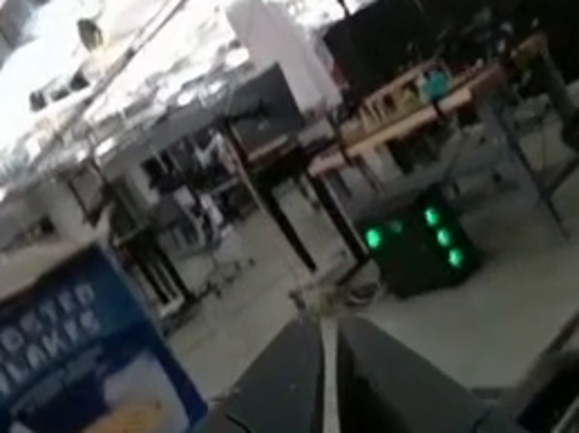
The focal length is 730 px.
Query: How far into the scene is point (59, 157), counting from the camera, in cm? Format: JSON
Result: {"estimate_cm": 519.7}
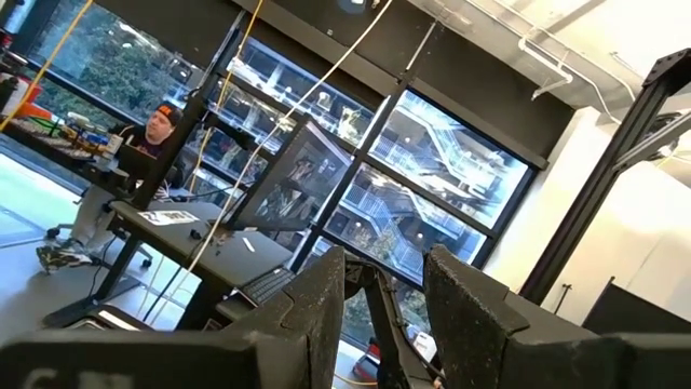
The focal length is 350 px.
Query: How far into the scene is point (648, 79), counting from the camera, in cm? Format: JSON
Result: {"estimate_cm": 66.3}
